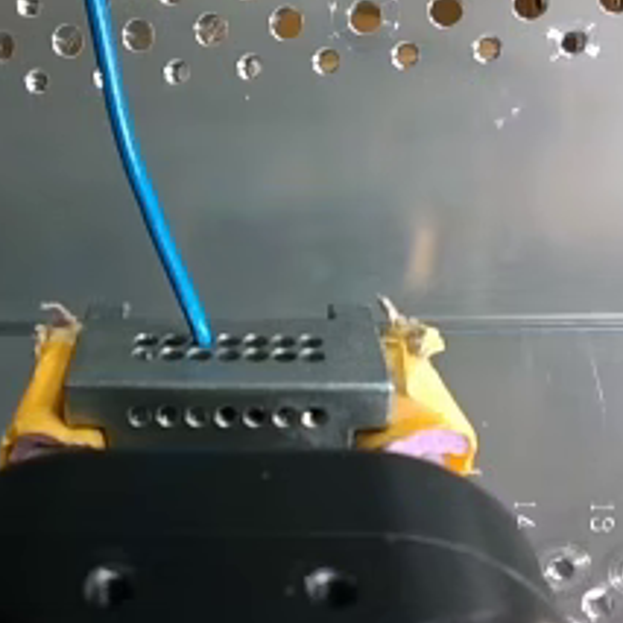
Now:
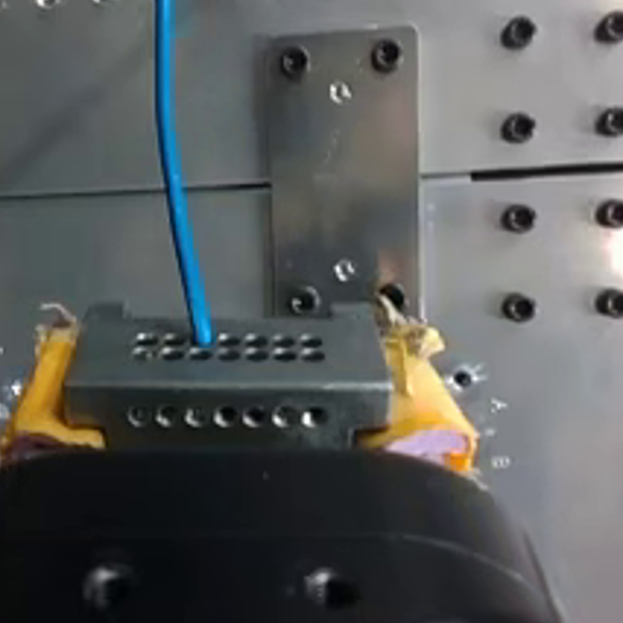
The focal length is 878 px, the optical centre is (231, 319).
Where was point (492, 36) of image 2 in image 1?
out of view
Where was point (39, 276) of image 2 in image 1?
out of view
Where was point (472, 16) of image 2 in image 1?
out of view
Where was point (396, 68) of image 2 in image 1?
out of view
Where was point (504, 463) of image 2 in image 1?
out of view
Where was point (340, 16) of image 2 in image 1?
out of view
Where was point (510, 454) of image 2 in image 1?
out of view
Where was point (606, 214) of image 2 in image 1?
out of view
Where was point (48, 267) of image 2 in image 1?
out of view
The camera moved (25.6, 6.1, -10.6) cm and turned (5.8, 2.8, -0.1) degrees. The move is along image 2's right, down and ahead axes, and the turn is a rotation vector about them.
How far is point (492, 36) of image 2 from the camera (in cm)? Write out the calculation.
Same point in image 1: out of view, so can't triangulate
Depth by eye ≈ 30.1 cm
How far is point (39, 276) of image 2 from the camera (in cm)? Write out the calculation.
Same point in image 1: out of view, so can't triangulate
Depth by eye ≈ 32.6 cm
